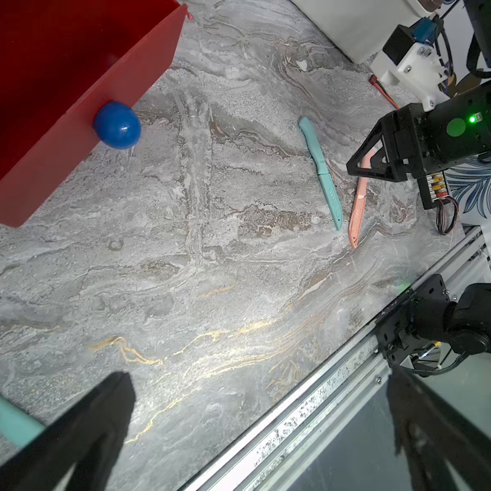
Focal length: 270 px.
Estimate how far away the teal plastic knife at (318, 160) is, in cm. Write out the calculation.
Physical size: about 16.4 cm
Edges: (303, 117), (341, 224)
Size in pixels = sqrt((341 - 303)^2 + (224 - 117)^2) = 114 px
Distance from the camera = focal length * physical size / size in pixels = 270 * 16.4 / 114 = 38.8 cm
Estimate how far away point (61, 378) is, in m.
0.255
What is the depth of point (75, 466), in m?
0.070
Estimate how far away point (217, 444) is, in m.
0.313
